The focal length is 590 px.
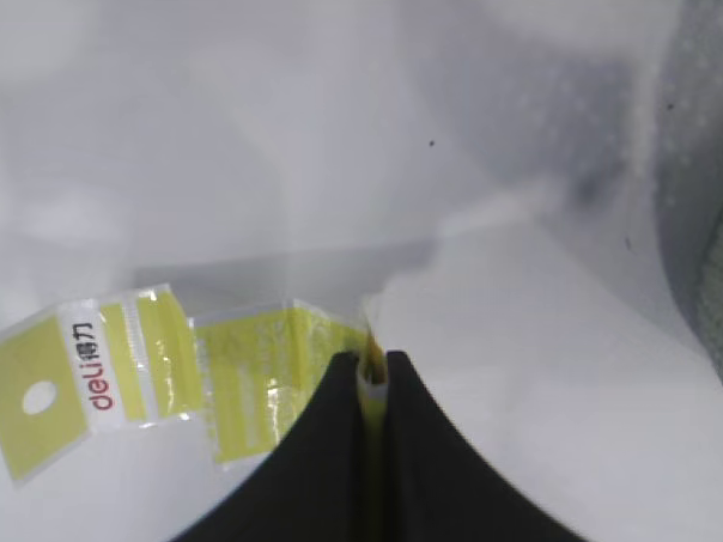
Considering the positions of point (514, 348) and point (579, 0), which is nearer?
point (579, 0)

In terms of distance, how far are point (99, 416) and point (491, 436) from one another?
106 mm

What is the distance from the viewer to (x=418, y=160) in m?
0.147

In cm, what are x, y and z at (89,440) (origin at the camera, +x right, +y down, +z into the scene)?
(-7.3, 4.5, 16.2)

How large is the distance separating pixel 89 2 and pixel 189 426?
0.355 ft

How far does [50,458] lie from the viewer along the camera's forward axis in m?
0.159

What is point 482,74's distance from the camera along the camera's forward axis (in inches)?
5.60

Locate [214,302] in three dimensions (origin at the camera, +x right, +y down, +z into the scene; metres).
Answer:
(-0.038, 0.008, 0.154)

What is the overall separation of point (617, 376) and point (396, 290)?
66mm

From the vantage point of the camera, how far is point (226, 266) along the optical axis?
15.2cm

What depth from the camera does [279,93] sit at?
0.464 ft

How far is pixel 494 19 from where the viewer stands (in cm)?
13.9

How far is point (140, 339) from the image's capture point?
0.153m

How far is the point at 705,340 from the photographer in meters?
0.152

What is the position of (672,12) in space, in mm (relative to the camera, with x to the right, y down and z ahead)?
(76, -63, 141)

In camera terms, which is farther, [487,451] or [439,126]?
[487,451]

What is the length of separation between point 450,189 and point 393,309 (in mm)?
35

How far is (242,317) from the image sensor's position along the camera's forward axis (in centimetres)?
14.4

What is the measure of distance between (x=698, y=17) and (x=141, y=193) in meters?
0.143

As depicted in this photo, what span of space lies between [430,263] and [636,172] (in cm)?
5.8

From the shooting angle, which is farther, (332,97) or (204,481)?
(204,481)
